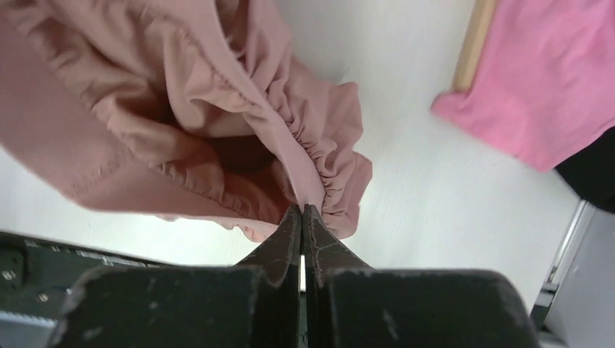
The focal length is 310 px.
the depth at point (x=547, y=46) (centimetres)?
34.9 centimetres
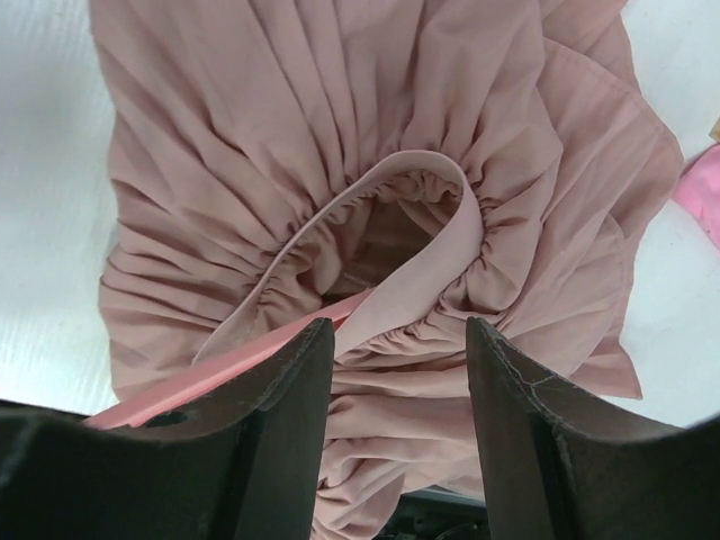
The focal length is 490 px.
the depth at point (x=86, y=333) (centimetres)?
29.0 centimetres
